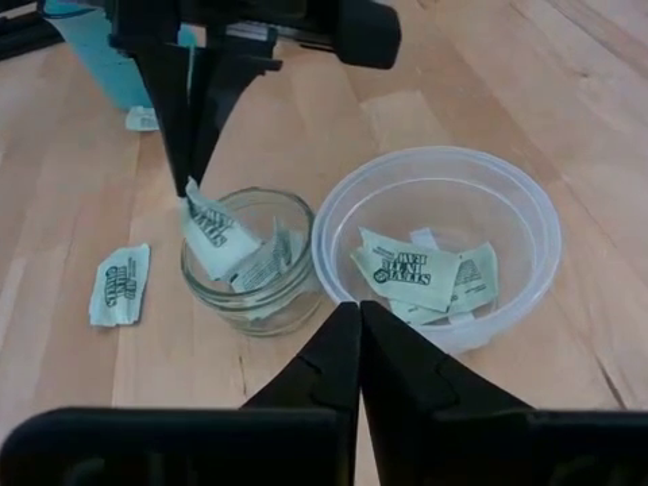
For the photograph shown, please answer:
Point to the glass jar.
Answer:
(288, 304)

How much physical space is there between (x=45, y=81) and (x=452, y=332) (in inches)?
20.80

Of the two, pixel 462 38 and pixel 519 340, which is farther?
pixel 462 38

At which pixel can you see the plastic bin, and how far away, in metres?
[532,215], 0.200 metres

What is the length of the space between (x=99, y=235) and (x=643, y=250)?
0.341m

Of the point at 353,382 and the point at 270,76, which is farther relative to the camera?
the point at 270,76

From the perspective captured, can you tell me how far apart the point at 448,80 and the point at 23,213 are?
0.356 meters

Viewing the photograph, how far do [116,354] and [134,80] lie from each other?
0.795 ft

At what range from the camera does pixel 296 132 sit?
341 mm

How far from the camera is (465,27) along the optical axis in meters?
0.386

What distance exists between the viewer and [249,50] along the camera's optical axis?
7.61 inches

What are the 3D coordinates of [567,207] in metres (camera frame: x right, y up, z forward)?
(0.140, 0.021, 0.251)

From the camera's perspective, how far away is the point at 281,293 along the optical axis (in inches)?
8.19

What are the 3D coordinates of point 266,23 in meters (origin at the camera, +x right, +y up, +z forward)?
(-0.025, 0.097, 0.193)

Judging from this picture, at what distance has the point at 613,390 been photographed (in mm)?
189

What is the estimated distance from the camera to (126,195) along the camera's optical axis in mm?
336

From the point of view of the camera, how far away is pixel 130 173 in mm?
352

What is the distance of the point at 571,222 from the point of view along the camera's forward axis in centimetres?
24.5

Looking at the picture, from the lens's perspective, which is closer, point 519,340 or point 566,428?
point 566,428
